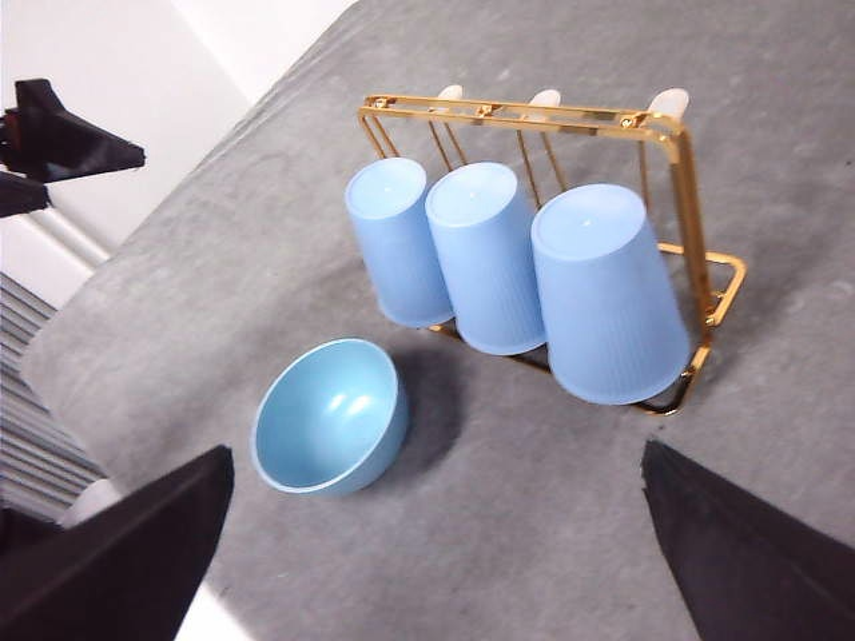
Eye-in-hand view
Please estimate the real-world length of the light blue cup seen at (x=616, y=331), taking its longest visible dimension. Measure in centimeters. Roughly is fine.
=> Around 12 centimetres
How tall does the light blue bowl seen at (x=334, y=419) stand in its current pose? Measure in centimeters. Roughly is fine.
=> Around 6 centimetres
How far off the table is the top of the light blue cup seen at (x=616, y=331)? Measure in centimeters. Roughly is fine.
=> Around 14 centimetres
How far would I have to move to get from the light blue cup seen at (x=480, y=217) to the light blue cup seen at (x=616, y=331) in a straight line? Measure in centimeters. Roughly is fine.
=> Around 10 centimetres
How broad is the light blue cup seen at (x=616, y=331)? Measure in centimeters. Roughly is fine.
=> Around 7 centimetres
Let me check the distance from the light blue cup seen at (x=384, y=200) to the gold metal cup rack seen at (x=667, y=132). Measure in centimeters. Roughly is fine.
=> Around 18 centimetres
